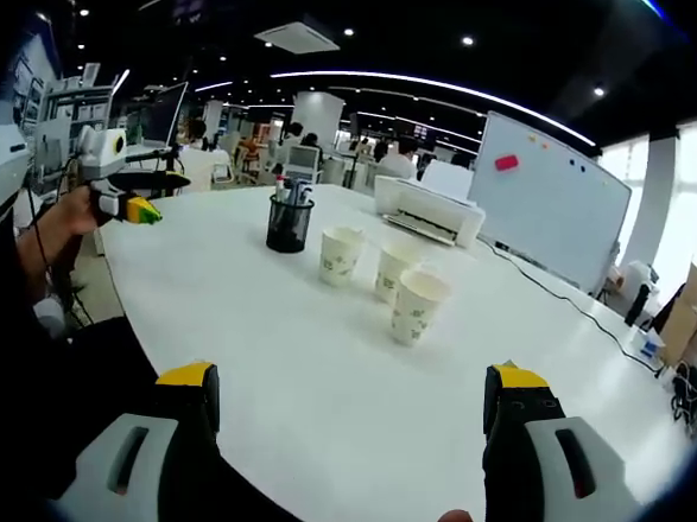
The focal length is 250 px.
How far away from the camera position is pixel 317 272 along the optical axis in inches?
17.53

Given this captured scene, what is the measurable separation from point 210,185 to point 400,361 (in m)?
2.428

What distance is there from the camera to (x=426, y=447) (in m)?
0.179

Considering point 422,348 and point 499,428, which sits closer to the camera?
point 499,428

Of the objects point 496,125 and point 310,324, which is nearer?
point 310,324

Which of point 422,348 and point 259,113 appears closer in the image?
point 422,348

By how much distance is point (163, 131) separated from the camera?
0.604 m

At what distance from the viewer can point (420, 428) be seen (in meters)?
0.200

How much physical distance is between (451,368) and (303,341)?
0.196 metres

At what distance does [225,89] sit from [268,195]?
597.2 centimetres

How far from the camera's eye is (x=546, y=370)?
0.973ft

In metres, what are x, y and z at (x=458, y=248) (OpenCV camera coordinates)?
(0.392, -0.044, 0.825)

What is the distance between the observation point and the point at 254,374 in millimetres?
222

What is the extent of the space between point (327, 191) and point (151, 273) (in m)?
0.948

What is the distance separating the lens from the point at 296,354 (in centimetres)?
26.3

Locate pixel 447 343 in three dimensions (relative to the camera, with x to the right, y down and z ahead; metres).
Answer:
(0.146, 0.123, 0.336)

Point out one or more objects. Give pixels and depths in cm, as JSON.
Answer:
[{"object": "tabletop", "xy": [325, 373], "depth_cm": 24.8}]

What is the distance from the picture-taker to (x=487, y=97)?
2.936 metres
